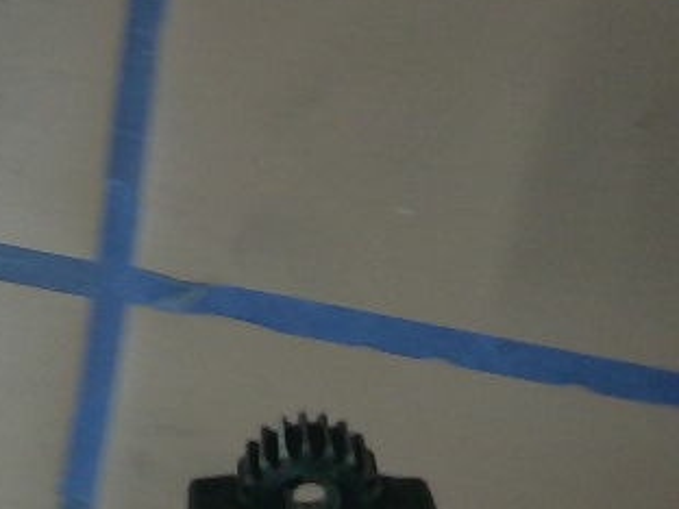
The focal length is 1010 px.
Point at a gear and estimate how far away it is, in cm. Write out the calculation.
Position in the image: (307, 477)
Edges: (240, 495), (379, 495)
Apparent size = 379 − 240 = 139 px
Actual size ≈ 2.0 cm
Depth = focal length × actual size ÷ apparent size = 1010 × 2.0 ÷ 139 = 14.5 cm
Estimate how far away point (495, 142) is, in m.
0.26
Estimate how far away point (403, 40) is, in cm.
25.2
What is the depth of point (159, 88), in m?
0.26
